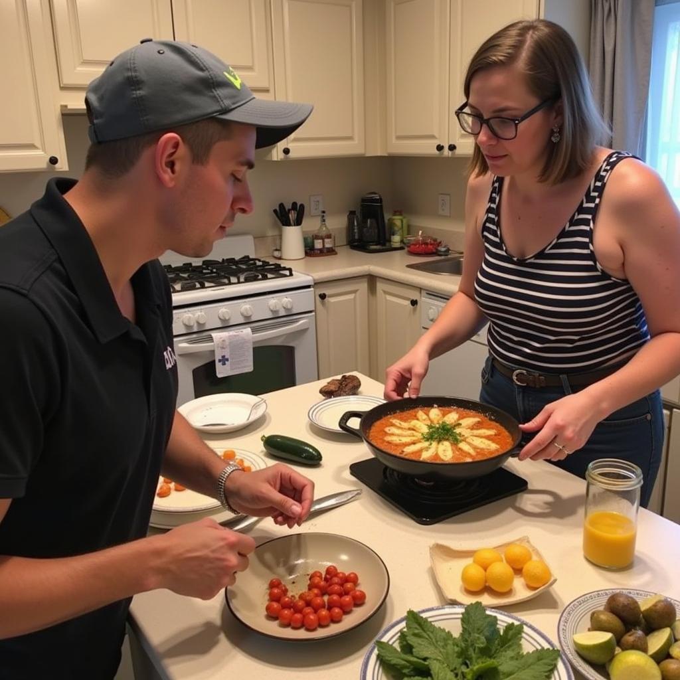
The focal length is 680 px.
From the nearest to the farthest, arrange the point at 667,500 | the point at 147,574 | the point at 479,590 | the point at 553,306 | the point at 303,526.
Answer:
1. the point at 147,574
2. the point at 479,590
3. the point at 303,526
4. the point at 553,306
5. the point at 667,500

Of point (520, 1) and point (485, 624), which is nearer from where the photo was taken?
point (485, 624)

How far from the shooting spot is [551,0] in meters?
2.76

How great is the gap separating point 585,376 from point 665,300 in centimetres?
23

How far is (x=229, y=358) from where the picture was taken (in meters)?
3.02

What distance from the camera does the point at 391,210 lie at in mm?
4355

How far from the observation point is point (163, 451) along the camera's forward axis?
111 centimetres

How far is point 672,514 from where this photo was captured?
2.56 m

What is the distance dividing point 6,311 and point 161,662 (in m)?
0.51

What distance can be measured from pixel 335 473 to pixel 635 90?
233 centimetres

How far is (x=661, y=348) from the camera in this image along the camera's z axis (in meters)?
1.34

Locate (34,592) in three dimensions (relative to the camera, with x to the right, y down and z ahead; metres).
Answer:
(-0.36, 0.30, 0.79)

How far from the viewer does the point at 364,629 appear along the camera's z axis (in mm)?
969

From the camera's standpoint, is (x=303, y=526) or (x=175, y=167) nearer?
(x=175, y=167)

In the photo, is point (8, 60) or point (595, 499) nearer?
point (595, 499)

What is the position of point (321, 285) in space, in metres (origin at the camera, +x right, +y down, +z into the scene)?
(-0.09, -0.27, 3.36)

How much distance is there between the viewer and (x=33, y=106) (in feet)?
9.10

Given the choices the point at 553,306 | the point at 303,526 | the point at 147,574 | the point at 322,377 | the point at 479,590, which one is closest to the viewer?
the point at 147,574

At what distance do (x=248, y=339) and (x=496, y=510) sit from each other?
1947 mm

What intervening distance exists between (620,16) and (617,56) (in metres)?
0.15

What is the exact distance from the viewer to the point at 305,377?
337 centimetres

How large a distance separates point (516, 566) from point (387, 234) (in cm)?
330

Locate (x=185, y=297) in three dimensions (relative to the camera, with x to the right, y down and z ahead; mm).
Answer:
(-662, -184, 2904)
